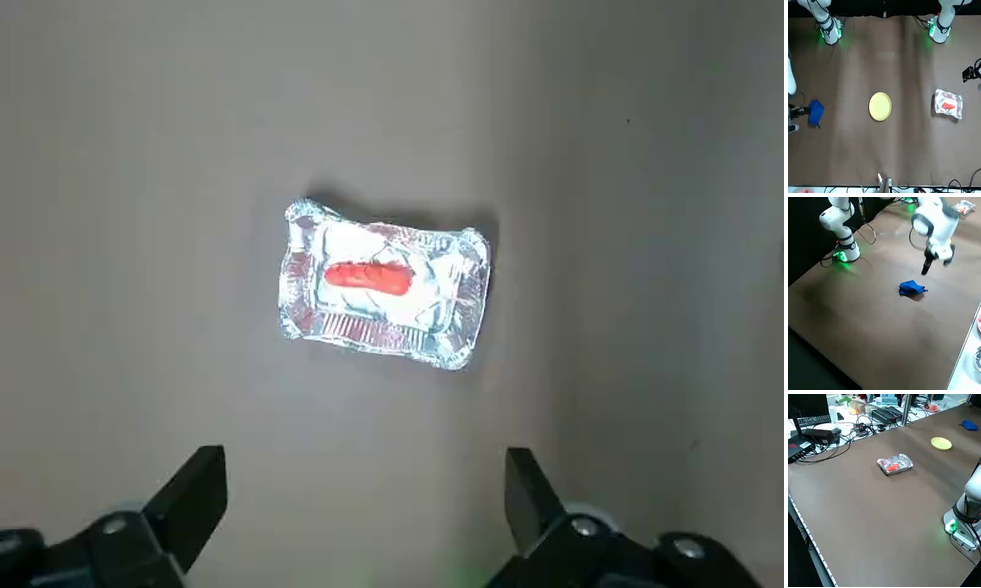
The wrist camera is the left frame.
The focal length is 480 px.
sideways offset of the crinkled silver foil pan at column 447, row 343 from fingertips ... Right 0.062 meters.
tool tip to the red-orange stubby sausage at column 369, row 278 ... 0.380 meters.
